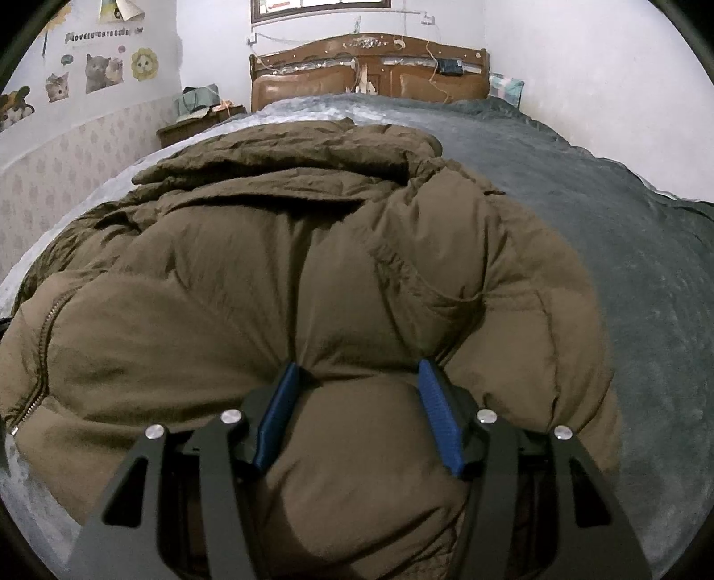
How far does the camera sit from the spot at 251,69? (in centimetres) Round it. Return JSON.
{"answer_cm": 144}

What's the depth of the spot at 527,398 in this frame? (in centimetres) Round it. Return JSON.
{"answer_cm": 8}

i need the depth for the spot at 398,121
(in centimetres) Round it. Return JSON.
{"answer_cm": 82}

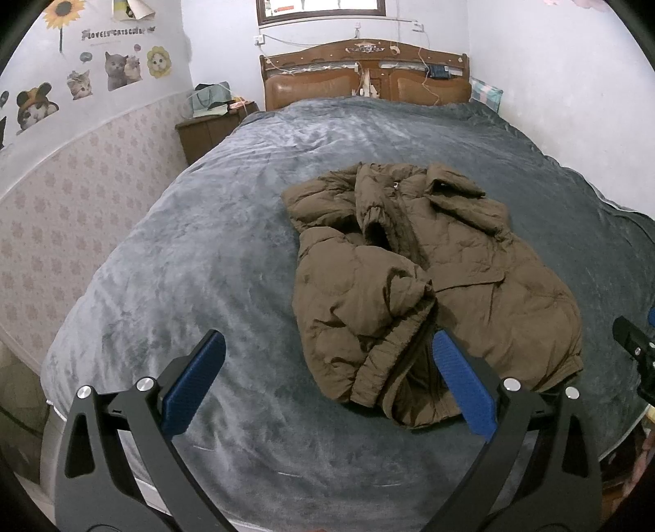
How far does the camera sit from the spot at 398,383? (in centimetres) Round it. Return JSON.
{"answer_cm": 21}

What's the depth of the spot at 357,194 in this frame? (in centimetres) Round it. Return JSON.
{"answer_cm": 37}

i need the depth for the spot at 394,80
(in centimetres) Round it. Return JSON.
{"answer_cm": 158}

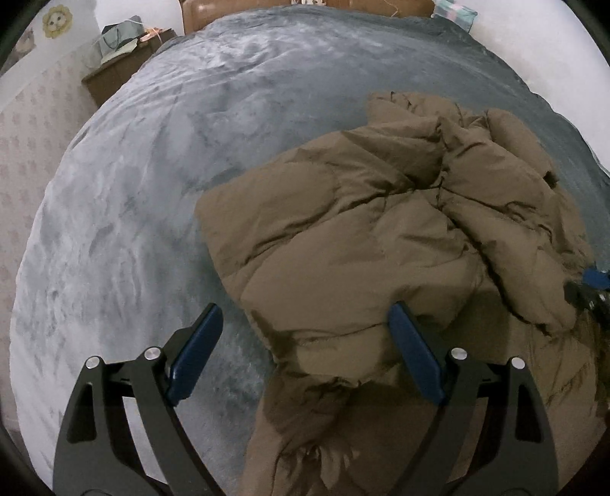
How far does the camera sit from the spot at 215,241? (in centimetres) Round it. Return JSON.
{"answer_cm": 14}

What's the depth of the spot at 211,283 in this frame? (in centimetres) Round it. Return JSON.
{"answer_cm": 19}

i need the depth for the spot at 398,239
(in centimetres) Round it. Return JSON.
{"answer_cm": 13}

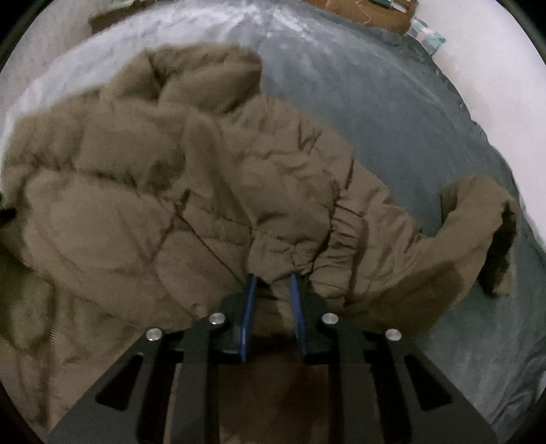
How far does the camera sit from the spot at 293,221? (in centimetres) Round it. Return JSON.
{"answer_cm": 13}

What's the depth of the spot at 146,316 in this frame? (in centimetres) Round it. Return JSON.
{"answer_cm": 9}

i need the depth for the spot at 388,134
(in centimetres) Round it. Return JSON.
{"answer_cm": 26}

